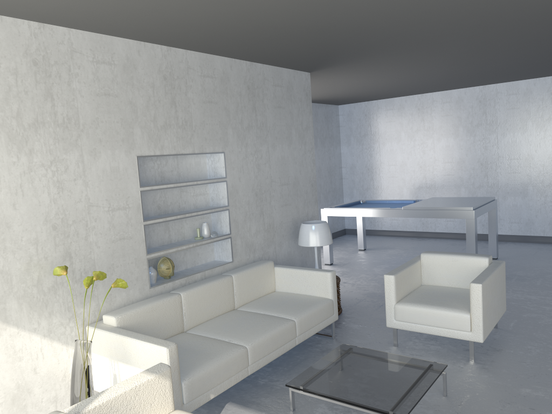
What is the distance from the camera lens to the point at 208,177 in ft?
14.2

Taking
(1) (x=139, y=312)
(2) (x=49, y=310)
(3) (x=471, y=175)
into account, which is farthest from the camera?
(3) (x=471, y=175)

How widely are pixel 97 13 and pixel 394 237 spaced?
22.6ft

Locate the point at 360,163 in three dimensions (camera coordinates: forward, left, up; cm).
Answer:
(901, -159, 83)

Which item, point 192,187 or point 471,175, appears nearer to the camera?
point 192,187

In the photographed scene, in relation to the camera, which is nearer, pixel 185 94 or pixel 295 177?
pixel 185 94

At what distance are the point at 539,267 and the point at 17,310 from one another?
5.79 metres

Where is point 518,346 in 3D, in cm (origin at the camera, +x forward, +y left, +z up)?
(372, -189, -109)

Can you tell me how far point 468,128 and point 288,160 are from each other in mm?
4198

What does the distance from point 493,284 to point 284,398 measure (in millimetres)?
1834

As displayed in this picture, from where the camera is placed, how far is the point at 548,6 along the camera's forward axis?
10.8 ft

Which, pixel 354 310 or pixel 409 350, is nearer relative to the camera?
pixel 409 350

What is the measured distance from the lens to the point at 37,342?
2.89 meters

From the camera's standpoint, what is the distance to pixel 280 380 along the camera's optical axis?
135 inches

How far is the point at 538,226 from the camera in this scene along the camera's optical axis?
290 inches

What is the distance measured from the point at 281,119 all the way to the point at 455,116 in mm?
4230

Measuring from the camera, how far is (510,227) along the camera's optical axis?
7.60 meters

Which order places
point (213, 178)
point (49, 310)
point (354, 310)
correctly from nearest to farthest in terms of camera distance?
1. point (49, 310)
2. point (213, 178)
3. point (354, 310)

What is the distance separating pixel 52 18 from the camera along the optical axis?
2829 mm

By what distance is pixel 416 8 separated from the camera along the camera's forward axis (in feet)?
10.3

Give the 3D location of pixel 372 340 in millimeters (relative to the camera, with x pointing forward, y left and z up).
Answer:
(4037, -812, -1131)

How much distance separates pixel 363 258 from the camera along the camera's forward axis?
23.5ft

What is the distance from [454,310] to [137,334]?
2.27 meters
